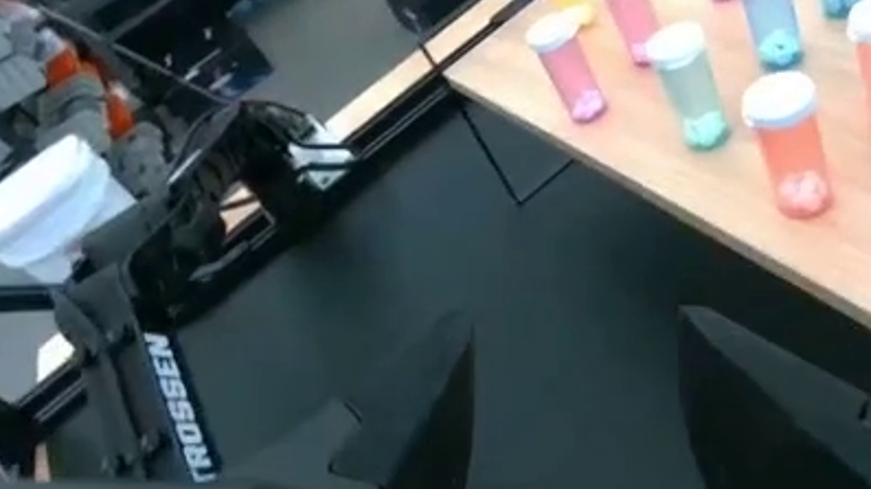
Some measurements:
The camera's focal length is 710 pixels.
In terms of width, is the pink medicine bottle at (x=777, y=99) smaller than 2 inches? True or false?
=> True
Which side of the image should the pink medicine bottle move toward to become horizontally centred?
=> Left
